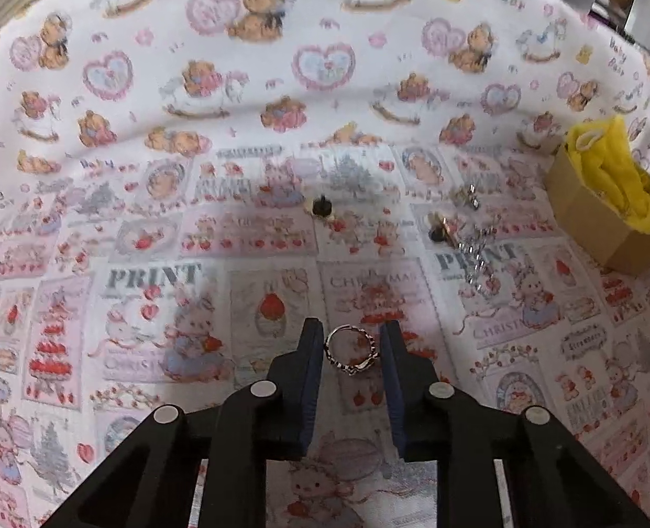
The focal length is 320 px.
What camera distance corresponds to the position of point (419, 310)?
149mm

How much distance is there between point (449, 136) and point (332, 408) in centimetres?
20.7

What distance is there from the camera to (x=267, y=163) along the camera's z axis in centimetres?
19.9

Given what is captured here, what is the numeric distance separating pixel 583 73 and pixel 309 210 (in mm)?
249

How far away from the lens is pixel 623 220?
139mm

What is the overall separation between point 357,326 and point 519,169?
0.192 meters

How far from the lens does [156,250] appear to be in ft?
0.508

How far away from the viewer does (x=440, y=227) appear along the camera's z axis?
0.587 feet

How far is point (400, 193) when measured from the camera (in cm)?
19.2

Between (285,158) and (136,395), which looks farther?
(285,158)

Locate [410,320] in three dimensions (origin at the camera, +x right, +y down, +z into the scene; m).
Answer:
(0.040, 0.027, 0.146)

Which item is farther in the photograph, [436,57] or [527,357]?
[436,57]

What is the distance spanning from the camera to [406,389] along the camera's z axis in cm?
7.9

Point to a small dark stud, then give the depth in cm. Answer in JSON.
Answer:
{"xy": [322, 205], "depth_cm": 17.9}

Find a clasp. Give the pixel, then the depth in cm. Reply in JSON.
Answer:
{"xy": [472, 257], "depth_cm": 16.8}

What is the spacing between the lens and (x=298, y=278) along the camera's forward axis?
0.502 feet

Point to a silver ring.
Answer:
(351, 350)

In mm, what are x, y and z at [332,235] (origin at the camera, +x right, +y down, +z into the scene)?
(4, -15, 170)

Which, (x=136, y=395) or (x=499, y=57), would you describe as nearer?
(x=136, y=395)

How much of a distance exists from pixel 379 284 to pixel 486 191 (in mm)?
113
